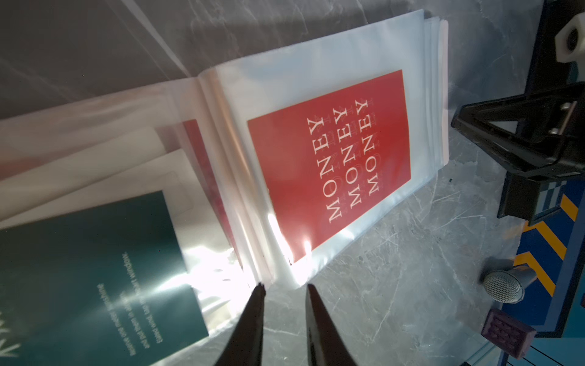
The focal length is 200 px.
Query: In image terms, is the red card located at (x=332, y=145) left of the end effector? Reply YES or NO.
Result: NO
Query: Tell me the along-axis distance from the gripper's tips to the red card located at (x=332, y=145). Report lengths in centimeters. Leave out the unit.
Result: 7.5
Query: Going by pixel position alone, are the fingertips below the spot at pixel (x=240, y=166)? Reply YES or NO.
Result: YES
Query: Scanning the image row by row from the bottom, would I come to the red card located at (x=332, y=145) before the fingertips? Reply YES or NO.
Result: NO
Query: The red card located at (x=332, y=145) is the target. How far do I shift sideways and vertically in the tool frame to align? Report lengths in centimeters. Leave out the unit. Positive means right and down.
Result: (3.2, -4.4)
